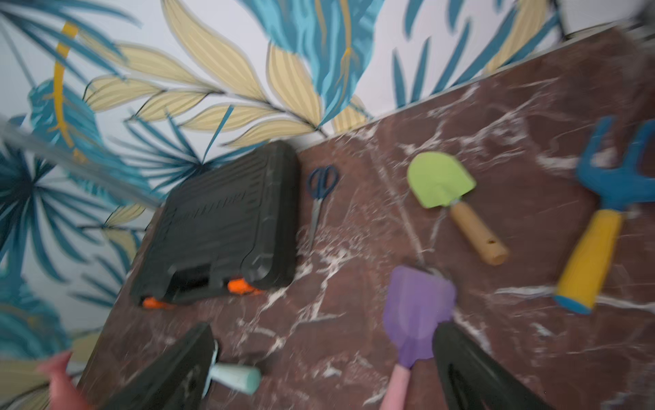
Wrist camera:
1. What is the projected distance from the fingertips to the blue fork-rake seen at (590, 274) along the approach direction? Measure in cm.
10.4 cm
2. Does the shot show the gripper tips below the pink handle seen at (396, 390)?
no
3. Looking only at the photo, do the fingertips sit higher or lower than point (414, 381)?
higher
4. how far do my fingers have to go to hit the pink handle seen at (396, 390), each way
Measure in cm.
right by 8.1 cm, down by 19.7 cm, forward by 7.8 cm
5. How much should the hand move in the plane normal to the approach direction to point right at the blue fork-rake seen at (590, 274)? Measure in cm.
right by 25.0 cm, down by 6.5 cm
